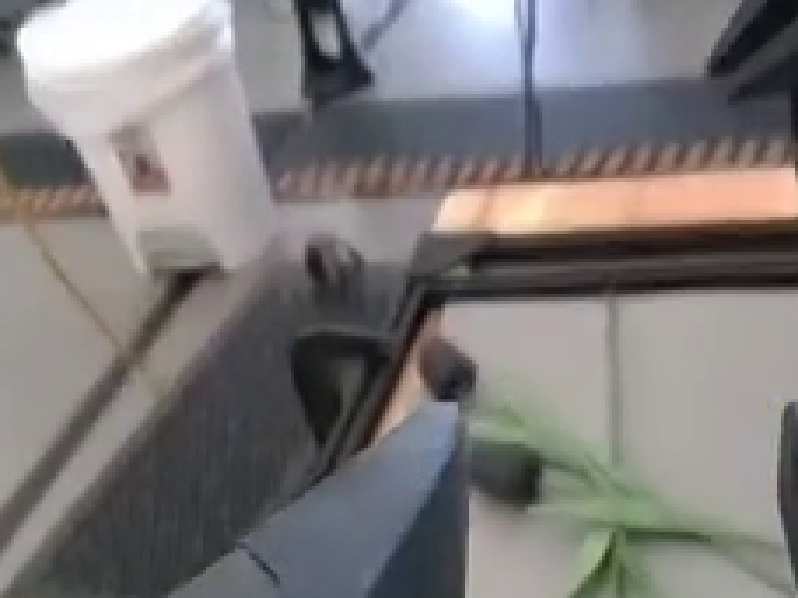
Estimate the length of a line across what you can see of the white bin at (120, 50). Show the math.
Real span ~ 37.4 cm
Opposite edges: (74, 145), (245, 106)
Span in the image = sqrt((245 - 74)**2 + (145 - 106)**2) = 175 px
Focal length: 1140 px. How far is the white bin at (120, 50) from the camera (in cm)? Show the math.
Depth = focal length * real span / span in the image = 1140 * 37.4 / 175 = 243.6 cm
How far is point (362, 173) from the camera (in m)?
2.91
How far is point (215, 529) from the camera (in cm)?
109.2
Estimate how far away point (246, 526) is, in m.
1.09
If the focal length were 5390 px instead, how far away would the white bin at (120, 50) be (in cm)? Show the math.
Depth = focal length * real span / span in the image = 5390 * 37.4 / 175 = 1151.9 cm
